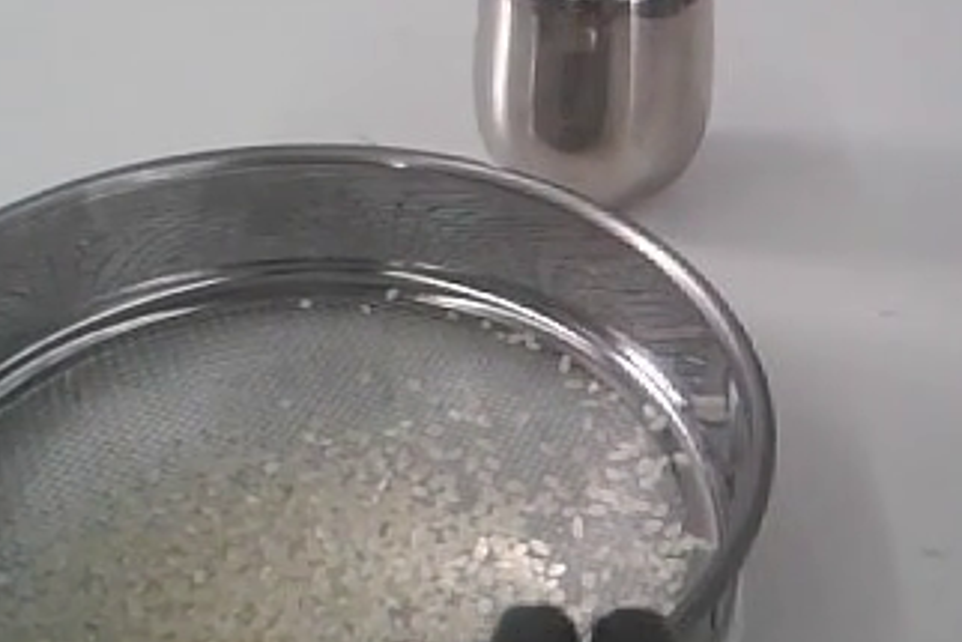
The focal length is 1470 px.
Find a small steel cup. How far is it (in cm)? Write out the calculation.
Pixel: (622, 103)
Edges: (476, 56), (712, 56)
Span in the image = 712 - 476 = 236 px
Real span ≈ 7.1 cm
Distance from the camera = focal length × real span / span in the image = 1470 × 7.1 / 236 = 44.2 cm
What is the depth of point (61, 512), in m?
0.346
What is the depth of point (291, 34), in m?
0.553
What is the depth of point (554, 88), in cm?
42.9
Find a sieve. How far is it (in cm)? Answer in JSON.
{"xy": [144, 512], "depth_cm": 34.7}
